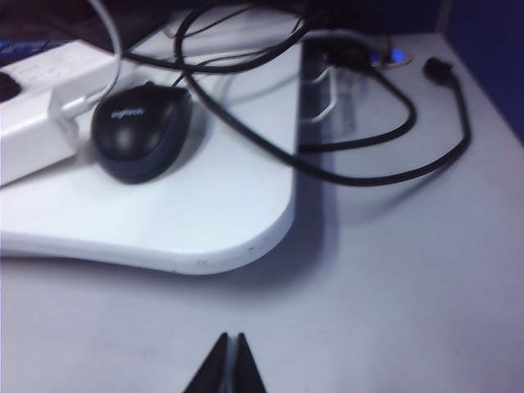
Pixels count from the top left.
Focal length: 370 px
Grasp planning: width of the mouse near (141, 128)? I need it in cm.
6.8 cm
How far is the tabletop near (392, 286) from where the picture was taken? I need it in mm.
228 mm
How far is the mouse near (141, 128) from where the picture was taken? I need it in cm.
22.7 cm
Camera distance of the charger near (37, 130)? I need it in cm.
22.7 cm
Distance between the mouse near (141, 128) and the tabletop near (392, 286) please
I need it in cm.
18.1 cm
